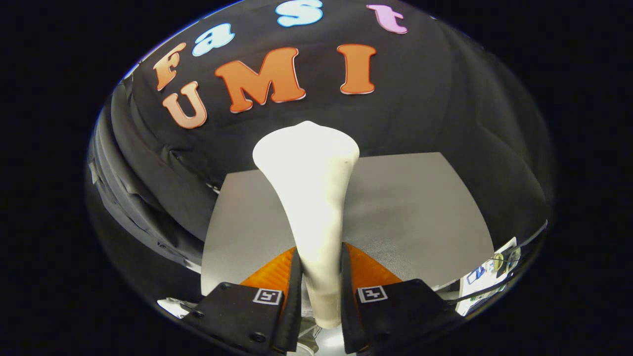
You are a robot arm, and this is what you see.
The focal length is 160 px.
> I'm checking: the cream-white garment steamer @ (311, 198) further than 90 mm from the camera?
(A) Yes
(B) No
A
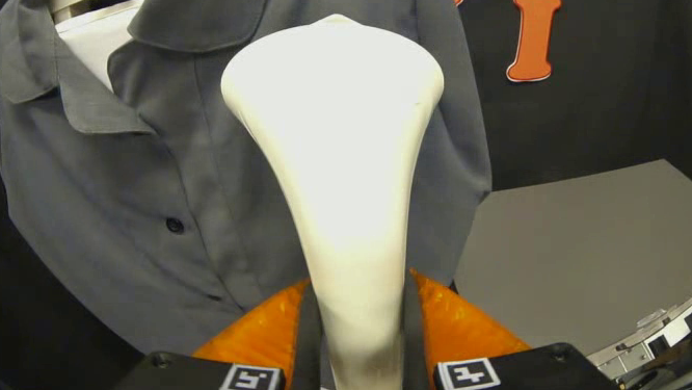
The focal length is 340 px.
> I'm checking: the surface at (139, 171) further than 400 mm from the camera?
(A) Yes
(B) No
B
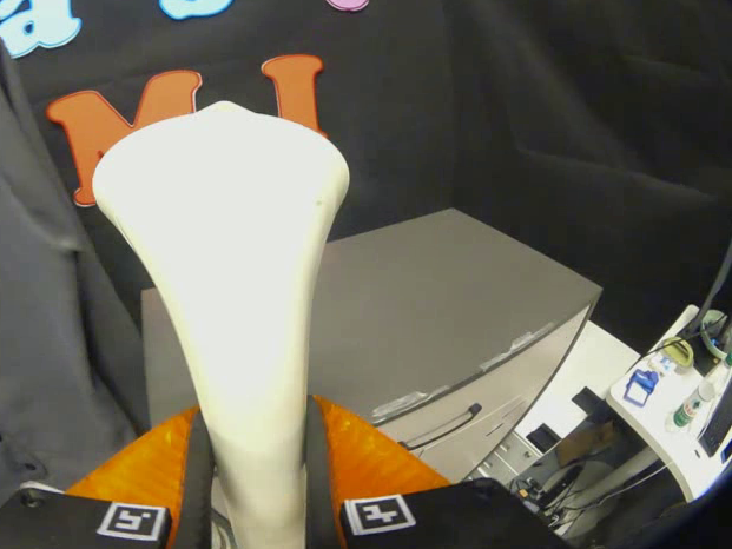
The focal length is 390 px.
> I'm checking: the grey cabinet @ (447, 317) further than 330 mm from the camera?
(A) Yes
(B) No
A
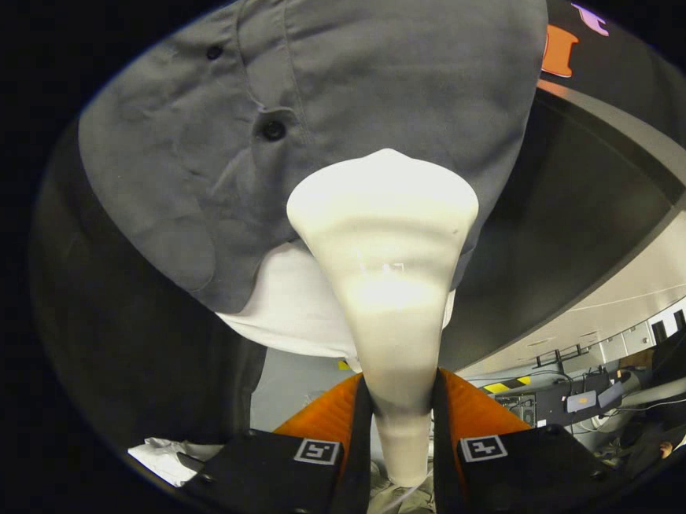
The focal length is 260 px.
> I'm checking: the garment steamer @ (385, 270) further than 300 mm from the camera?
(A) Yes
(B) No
B
